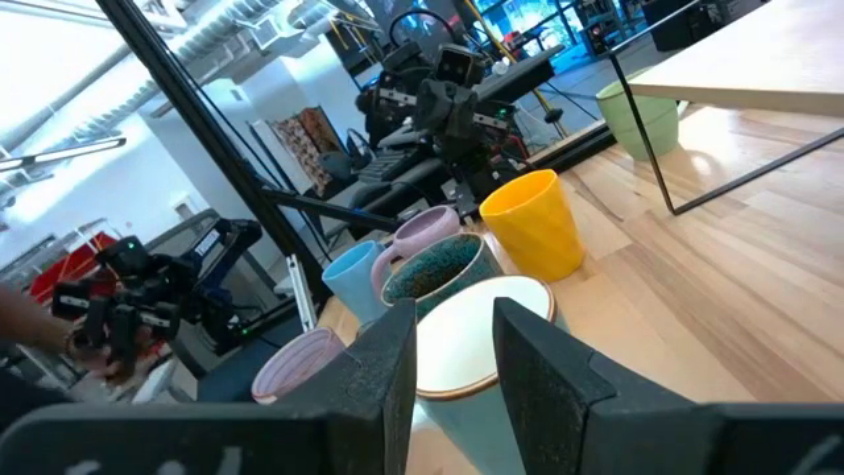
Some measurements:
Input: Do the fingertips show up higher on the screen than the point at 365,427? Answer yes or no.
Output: Yes.
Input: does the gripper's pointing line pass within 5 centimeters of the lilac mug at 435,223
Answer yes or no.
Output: No.
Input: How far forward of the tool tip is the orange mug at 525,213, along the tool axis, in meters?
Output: About 0.311 meters.
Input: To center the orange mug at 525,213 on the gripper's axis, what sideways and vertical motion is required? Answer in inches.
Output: 3.8 inches to the right and 2.7 inches down.
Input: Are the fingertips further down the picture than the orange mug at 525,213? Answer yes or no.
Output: Yes.
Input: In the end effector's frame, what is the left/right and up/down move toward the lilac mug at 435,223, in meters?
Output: 0.009 meters to the right and 0.102 meters down.
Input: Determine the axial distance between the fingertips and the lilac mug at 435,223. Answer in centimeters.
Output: About 37.6 centimeters.
